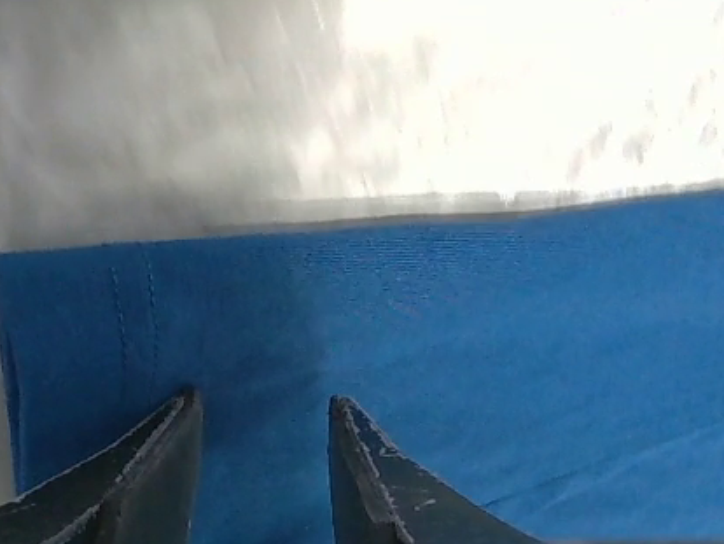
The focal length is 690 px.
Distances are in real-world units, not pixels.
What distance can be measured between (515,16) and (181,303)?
0.10m

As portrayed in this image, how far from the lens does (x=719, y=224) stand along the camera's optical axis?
0.24 m

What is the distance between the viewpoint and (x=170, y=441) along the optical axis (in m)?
0.11

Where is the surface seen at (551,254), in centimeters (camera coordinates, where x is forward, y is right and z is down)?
(20.2, 5.3, -0.5)

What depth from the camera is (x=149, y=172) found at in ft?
0.42

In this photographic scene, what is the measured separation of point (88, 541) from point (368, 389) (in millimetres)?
114

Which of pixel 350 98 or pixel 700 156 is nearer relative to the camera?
pixel 350 98

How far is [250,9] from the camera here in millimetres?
132

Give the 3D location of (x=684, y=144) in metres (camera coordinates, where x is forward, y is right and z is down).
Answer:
(0.220, 0.097, -0.038)

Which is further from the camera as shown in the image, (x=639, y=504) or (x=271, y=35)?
(x=639, y=504)

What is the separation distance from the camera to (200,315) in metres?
0.15

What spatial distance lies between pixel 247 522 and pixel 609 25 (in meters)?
0.16

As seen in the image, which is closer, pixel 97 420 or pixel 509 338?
pixel 97 420

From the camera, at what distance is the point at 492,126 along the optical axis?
17.5cm

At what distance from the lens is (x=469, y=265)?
184 millimetres

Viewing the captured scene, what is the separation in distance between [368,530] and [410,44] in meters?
0.11

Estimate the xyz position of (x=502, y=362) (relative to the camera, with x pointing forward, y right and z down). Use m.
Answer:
(0.206, 0.041, 0.027)

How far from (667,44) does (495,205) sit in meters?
0.07

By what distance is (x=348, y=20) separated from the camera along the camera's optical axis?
0.14m

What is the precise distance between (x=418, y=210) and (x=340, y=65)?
0.134 ft

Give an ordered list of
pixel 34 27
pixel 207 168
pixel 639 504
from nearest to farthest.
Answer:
pixel 34 27 → pixel 207 168 → pixel 639 504

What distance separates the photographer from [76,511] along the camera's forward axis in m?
0.08

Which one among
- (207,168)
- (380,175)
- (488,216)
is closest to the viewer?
(207,168)
